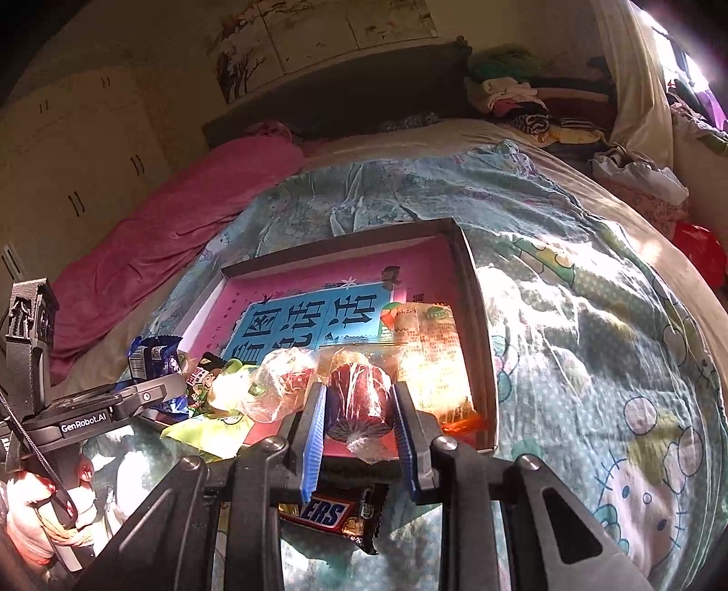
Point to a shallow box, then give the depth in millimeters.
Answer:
(475,292), 180 millimeters

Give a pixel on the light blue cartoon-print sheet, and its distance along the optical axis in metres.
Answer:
[591,318], 0.155 metres

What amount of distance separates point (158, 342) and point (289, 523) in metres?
0.164

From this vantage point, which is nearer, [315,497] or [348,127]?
[315,497]

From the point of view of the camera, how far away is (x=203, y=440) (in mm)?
136

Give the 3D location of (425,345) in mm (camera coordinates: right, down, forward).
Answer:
(36, 15, 154)

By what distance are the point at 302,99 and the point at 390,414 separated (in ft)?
7.357

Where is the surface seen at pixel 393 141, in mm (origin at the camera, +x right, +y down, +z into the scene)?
(135, -741, 999)

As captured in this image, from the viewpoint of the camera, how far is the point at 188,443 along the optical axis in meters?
0.135

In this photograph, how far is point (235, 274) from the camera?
1.140ft

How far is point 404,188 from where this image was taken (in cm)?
46.3

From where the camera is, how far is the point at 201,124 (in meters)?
1.750

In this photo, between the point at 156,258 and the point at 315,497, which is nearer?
the point at 315,497

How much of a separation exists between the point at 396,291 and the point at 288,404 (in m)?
0.135

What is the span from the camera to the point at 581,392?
0.134 metres

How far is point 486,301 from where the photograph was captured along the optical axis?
205mm

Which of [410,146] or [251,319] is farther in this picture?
[410,146]

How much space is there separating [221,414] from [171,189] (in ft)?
2.535

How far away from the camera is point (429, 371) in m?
0.141
